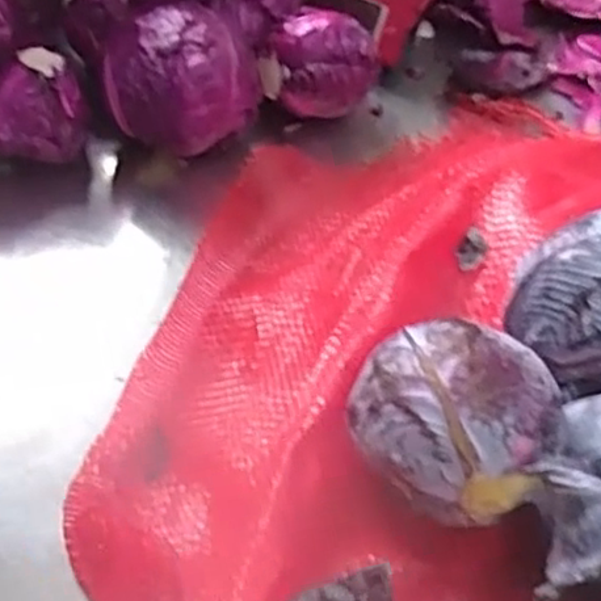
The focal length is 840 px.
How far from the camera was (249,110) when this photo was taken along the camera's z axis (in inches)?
26.25

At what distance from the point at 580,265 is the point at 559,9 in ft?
1.38

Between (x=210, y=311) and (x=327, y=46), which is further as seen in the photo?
(x=327, y=46)

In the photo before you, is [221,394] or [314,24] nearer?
[221,394]

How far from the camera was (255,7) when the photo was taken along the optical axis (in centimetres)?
71.3

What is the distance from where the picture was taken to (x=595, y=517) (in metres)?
0.43

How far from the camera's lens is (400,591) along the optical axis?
49.4 centimetres

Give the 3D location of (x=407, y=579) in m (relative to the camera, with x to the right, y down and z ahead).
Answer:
(0.063, 0.164, 0.500)

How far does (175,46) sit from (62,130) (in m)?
0.11

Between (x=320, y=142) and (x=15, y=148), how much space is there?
26.8cm

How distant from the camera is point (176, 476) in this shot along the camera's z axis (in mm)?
517

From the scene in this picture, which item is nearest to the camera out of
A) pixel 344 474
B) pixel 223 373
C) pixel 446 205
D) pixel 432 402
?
pixel 432 402

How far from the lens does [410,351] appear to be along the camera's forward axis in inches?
19.38

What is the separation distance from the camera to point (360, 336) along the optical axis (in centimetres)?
54.7

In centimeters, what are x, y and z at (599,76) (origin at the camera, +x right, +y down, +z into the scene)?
(26.9, -20.2, 78.0)

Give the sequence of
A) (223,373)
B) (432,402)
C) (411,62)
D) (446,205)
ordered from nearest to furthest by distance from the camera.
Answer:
(432,402), (223,373), (446,205), (411,62)

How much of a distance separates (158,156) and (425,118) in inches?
9.51

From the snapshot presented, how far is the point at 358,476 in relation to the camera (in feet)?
1.71

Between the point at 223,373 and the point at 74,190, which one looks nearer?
the point at 223,373

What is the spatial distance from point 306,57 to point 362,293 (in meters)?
0.21

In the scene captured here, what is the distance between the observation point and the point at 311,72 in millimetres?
677

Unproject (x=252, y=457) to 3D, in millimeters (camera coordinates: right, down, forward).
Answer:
(-29, 94, 506)

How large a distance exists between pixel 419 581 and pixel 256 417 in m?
0.14
